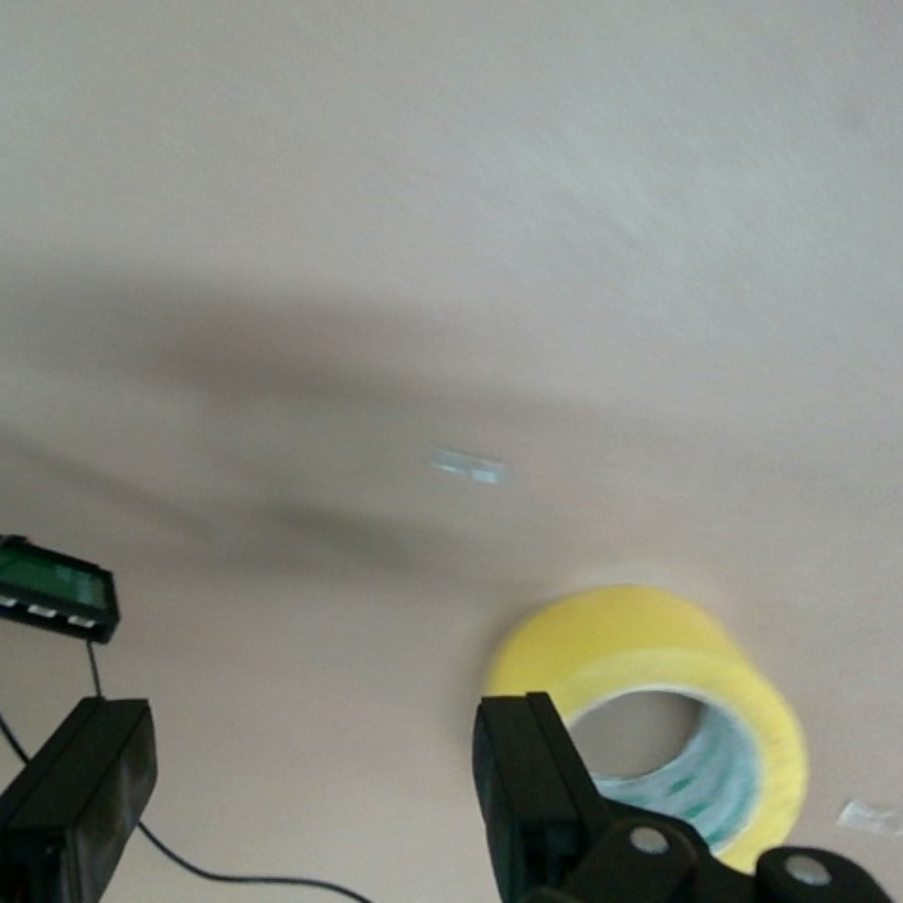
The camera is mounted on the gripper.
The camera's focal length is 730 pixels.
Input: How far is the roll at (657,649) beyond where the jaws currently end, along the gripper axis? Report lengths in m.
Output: 0.099
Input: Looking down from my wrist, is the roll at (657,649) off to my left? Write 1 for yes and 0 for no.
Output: 0
